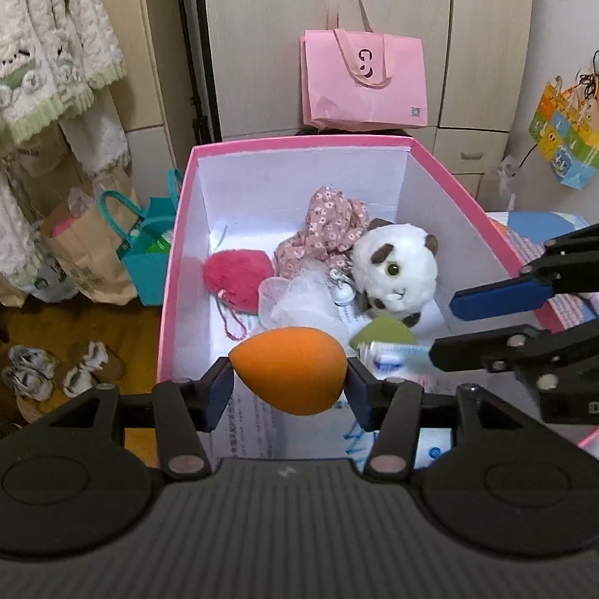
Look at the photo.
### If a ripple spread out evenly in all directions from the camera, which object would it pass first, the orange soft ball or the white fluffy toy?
the orange soft ball

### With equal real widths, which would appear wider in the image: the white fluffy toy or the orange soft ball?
the orange soft ball

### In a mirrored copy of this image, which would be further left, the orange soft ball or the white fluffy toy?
the white fluffy toy

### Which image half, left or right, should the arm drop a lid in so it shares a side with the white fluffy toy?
right

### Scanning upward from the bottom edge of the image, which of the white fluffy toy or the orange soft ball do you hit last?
the white fluffy toy

